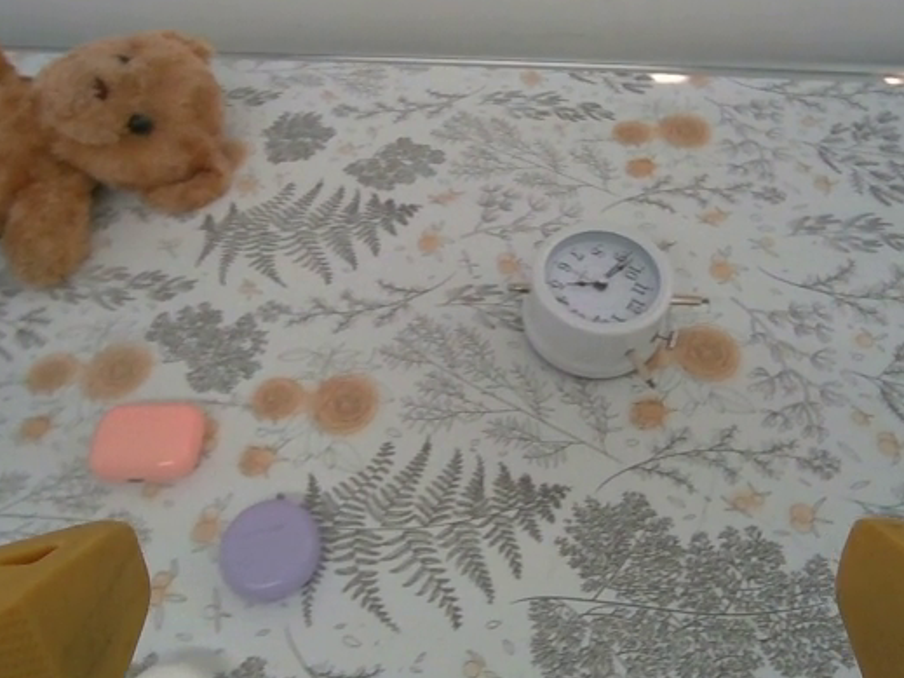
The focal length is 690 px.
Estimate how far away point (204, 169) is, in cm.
50.4
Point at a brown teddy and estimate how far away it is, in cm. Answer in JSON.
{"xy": [124, 112], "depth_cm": 45.0}
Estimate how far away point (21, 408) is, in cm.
41.0
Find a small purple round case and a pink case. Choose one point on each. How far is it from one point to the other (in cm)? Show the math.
Small purple round case: at (270, 544), depth ≈ 33.6 cm
Pink case: at (150, 443), depth ≈ 37.0 cm
Gap in the image plane ≈ 8.7 cm
Depth gap = 37.0 - 33.6 = 3.4 cm
Total distance = √(gap in the image plane² + depth gap²) = √(8.7² + 3.4²) = 9.3 cm
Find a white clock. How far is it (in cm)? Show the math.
Location: (600, 283)
Edges: (590, 378), (606, 223)
Apparent size = √((606 - 590)² + (378 - 223)²) = 156 px
Real size ≈ 9.2 cm
Depth = focal length × real size / apparent size = 690 × 9.2 / 156 = 40.7 cm
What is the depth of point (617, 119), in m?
0.542
